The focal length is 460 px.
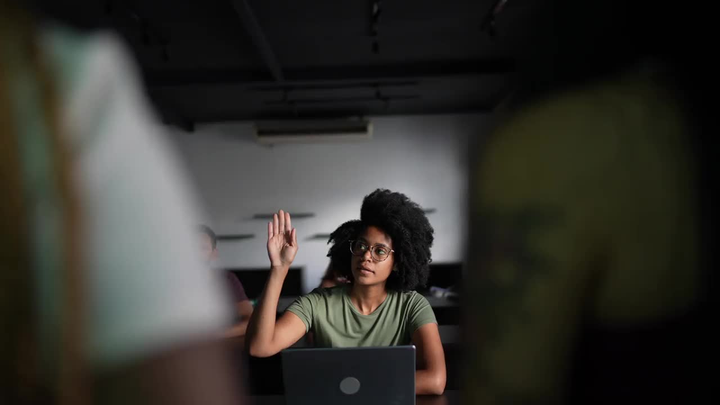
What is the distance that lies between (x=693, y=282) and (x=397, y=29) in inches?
160

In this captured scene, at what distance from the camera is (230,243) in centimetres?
636

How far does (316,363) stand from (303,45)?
3.57 meters

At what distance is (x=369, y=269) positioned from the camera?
2160 millimetres

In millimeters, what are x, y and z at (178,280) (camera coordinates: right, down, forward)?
(-110, 47, 276)

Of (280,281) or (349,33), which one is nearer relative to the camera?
(280,281)

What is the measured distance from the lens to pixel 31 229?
0.26 meters

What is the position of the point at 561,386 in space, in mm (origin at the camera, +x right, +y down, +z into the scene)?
(116, 106, 264)

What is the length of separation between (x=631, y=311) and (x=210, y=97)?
5.71 meters

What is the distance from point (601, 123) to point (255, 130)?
21.0 ft

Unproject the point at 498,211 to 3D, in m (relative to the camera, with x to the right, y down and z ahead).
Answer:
(0.08, 0.01, 0.27)

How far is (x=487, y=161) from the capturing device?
28cm

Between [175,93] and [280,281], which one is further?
[175,93]

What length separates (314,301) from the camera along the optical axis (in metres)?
2.20

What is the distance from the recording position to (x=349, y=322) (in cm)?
217

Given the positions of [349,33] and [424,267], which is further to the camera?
[349,33]

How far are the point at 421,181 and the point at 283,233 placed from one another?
4.73 metres

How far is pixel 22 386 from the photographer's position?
0.85ft

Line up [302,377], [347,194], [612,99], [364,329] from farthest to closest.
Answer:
[347,194] → [364,329] → [302,377] → [612,99]

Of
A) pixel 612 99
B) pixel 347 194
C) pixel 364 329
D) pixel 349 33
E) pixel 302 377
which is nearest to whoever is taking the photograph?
pixel 612 99

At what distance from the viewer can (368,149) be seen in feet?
21.1

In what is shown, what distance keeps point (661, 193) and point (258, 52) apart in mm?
4173

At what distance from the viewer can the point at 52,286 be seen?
0.26 m
